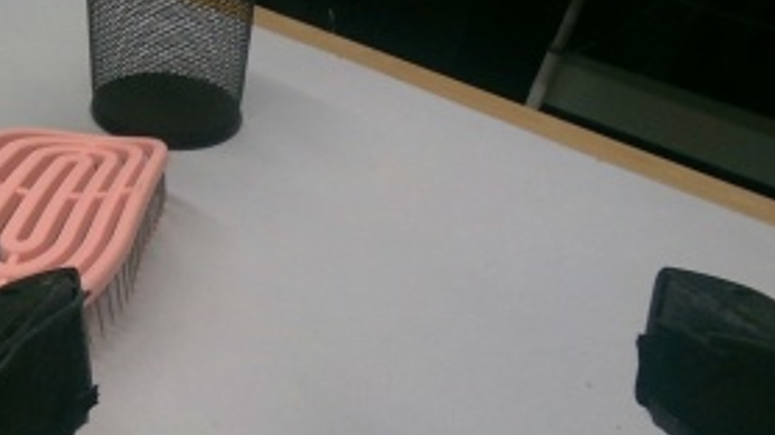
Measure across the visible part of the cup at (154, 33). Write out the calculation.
Actual span ≈ 7.7 cm
Endpoints: (90, 33), (249, 33)
Span in pixels = 249 − 90 = 159 px
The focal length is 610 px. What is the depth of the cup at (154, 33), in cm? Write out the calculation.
Distance from the camera = focal length × actual span ÷ span in pixels = 610 × 7.7 ÷ 159 = 29.5 cm
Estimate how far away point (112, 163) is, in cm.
23.0
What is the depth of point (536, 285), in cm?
27.6
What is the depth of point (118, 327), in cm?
21.3
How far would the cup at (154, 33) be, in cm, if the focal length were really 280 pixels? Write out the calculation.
Distance from the camera = focal length × actual span ÷ span in pixels = 280 × 7.7 ÷ 159 = 13.6 cm
